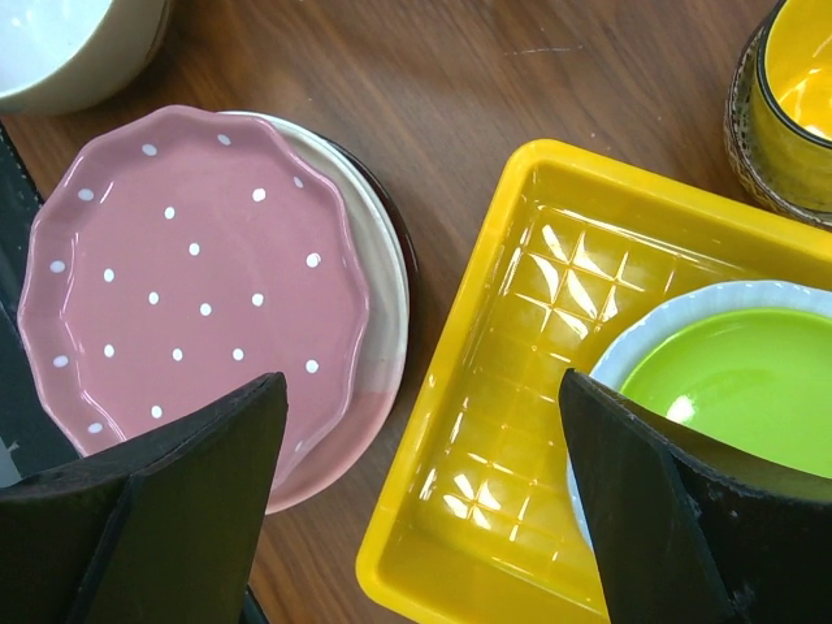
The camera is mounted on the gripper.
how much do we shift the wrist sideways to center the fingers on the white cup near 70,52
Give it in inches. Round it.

Left: 7in

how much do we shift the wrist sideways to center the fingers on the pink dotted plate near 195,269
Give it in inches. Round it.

Left: 5in

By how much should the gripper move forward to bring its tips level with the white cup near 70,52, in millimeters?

About 179mm

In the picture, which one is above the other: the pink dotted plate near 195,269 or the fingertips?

The pink dotted plate near 195,269

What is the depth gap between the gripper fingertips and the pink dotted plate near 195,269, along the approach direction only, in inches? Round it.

About 4in

